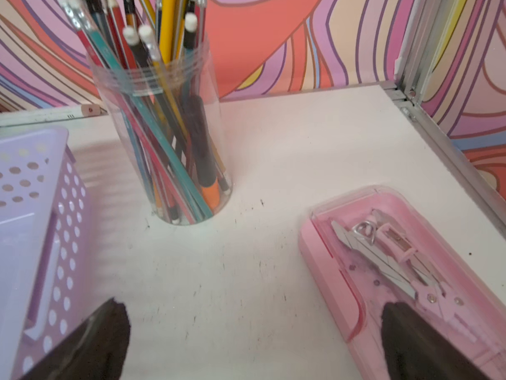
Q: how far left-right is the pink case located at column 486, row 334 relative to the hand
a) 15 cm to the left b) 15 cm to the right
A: b
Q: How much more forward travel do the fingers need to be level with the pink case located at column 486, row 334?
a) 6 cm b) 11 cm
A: a
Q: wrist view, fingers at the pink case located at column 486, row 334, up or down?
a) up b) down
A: b
